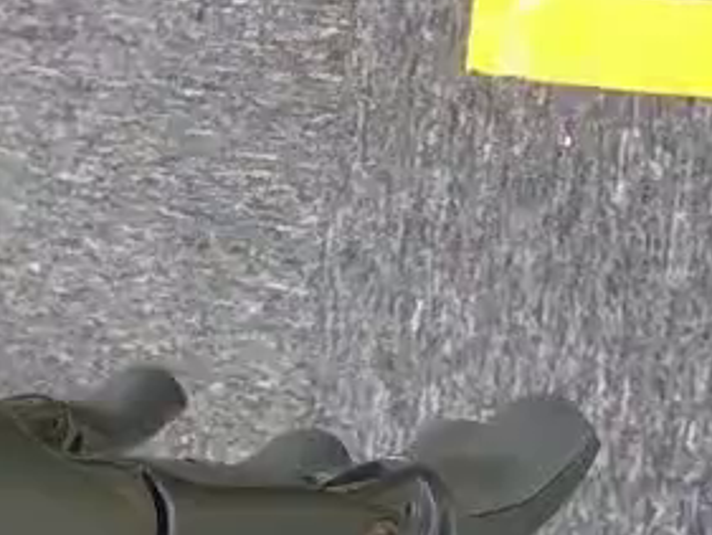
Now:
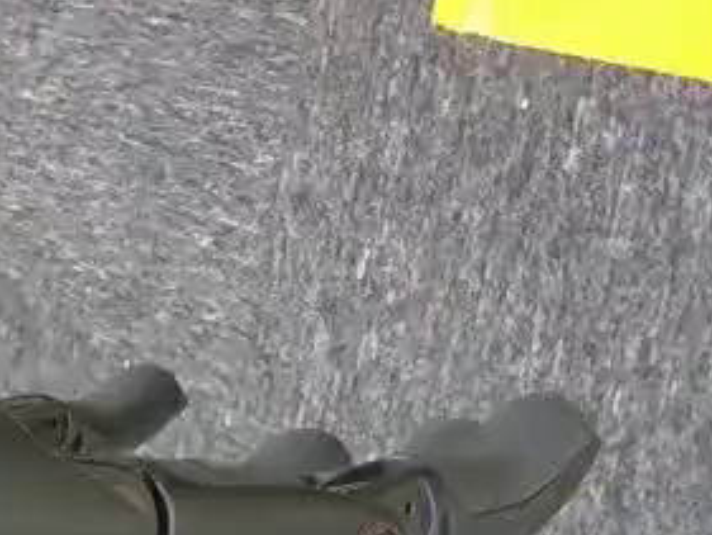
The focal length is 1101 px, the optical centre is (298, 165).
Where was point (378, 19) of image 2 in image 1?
[412, 70]
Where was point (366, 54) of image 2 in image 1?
[402, 106]
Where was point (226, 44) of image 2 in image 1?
[263, 109]
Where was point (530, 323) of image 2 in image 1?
[594, 363]
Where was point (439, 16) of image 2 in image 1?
[473, 62]
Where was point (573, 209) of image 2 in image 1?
[627, 242]
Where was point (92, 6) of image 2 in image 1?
[125, 83]
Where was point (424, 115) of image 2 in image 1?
[466, 161]
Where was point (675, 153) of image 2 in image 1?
out of view
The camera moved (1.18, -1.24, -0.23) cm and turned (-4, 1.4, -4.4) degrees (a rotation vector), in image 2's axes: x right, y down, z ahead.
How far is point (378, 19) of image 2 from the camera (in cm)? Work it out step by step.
In image 1: (412, 70)
Lens distortion: small
With the camera's turn undone = (412, 70) rotated by (4, -1.4, 4.4) degrees = (396, 0)
Shift in y = 0 − 19 = -19 px
Pixels from centre = 0 − 165 = -165 px
Depth = (focal length × move down − pixels from centre × move ahead) / shift = (1101 × (-1.24) − (-165) × (-0.23)) / (-19) = (-1365.24 − 37.95) / (-19) = -1403.19 / (-19) = 73.9 cm
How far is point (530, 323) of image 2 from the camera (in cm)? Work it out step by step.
In image 1: (594, 363)
Lens distortion: small
With the camera's turn undone = (594, 363) rotated by (4, -1.4, 4.4) degrees = (550, 304)
Shift in x = 550 − 530 = 20 px
Pixels from centre = 550 − 298 = 252 px
Depth = (focal length × move right − pixels from centre × move ahead) / shift = (1101 × 1.18 − 252 × (-0.23)) / 20 = (1299.18 − (-57.96)) / 20 = 1357.14 / 20 = 67.9 cm
